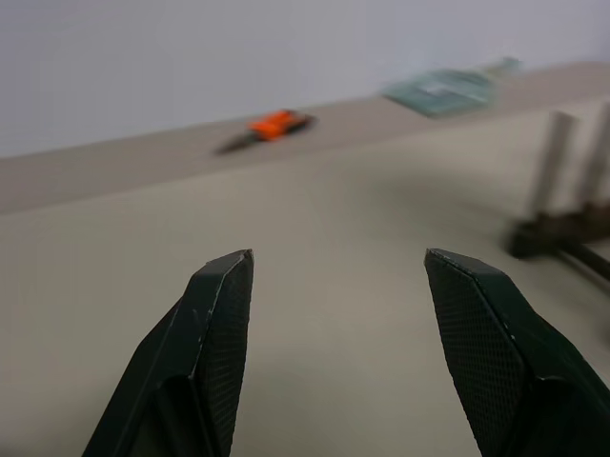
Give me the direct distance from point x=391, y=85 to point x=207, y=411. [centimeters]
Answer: about 65.2 centimeters
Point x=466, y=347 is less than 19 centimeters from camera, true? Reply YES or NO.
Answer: YES
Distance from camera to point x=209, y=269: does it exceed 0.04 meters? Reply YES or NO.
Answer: YES
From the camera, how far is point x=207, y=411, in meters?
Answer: about 0.063 meters
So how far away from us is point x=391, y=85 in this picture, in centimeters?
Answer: about 63.0 centimeters
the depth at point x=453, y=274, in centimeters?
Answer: about 8.6 centimeters
